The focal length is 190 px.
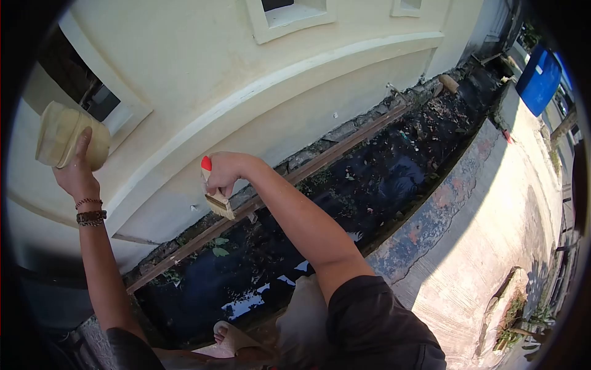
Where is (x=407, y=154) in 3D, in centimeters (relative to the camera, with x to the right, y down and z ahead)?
(65.9, -19.8, 98.8)

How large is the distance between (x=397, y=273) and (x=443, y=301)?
0.277 m

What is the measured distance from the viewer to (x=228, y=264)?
0.893 meters

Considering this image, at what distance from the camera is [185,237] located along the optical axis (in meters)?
0.749

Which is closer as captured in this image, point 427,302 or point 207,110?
point 207,110

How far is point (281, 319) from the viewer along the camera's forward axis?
28.1 centimetres

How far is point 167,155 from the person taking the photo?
1.175 ft

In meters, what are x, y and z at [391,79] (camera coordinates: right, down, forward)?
(0.442, -0.505, 0.701)

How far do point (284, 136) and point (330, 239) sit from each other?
1.430 feet

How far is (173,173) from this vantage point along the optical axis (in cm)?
41.1

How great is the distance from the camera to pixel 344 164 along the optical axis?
1007 millimetres

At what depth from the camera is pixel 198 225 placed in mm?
760

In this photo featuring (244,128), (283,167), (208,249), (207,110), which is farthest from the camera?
(208,249)

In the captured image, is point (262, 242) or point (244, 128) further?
point (262, 242)

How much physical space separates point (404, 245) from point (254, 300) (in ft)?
2.446

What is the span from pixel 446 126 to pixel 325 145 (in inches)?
39.95

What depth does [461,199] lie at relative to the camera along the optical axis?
0.596 m

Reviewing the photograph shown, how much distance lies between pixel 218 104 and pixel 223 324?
69.0cm

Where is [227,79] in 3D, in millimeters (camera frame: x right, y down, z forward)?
(-148, -231, 339)

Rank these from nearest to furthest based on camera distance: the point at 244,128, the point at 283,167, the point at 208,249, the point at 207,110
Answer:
the point at 207,110 < the point at 244,128 < the point at 283,167 < the point at 208,249

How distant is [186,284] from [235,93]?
103.1 cm

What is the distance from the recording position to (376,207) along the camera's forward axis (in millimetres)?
918
